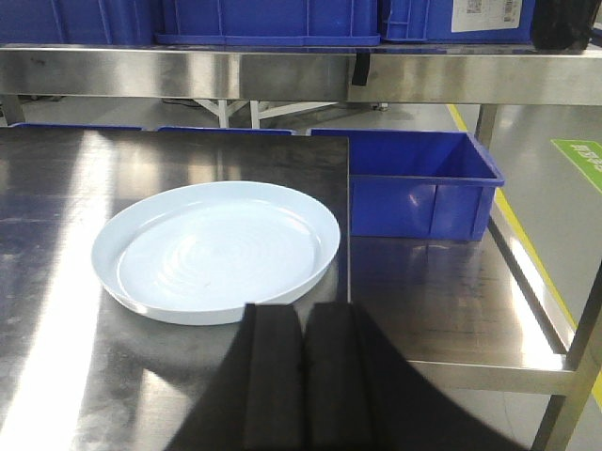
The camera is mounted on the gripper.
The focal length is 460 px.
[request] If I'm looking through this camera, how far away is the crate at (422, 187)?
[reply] Depth: 109.6 cm.
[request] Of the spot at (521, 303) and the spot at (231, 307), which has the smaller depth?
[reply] Closer: the spot at (231, 307)
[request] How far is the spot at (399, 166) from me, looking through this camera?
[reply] That's 133.1 cm.
